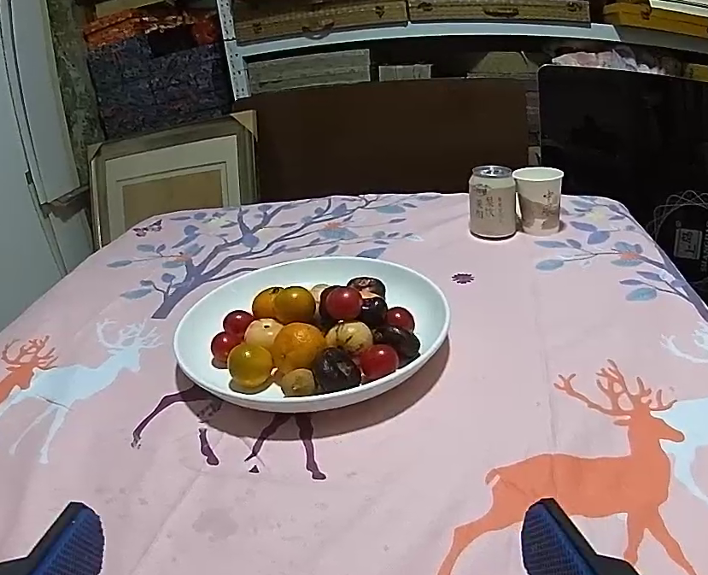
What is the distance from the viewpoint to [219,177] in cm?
162.4

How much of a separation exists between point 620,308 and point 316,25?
130.9cm

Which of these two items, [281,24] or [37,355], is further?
[281,24]

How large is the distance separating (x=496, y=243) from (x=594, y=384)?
0.318 metres

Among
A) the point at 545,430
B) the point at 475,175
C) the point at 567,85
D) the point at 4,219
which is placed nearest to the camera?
the point at 545,430

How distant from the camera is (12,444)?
0.393 meters

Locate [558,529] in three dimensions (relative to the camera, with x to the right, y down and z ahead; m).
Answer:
(0.042, 0.047, 0.092)

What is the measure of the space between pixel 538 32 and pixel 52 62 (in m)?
1.595

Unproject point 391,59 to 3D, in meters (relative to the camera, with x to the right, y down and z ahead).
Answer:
(0.124, -0.711, 1.527)

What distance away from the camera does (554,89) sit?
1308 millimetres

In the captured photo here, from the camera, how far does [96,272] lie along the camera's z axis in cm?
73.2

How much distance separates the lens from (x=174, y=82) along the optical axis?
1687 mm

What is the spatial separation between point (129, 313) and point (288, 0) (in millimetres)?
1225

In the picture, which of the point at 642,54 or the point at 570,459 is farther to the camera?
the point at 642,54

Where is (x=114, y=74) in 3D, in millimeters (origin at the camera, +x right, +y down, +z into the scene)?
(-861, -820, 1705)

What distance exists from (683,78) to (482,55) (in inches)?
23.97

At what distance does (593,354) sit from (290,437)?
0.910ft

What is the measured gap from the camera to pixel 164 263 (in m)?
0.743

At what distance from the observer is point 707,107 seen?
1.198 meters

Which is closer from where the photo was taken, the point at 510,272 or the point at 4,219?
the point at 510,272

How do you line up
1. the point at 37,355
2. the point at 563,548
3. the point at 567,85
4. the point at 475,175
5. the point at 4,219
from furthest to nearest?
the point at 4,219
the point at 567,85
the point at 475,175
the point at 37,355
the point at 563,548

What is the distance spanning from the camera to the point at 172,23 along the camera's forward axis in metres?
1.789

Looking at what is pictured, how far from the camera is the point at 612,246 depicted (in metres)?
0.637
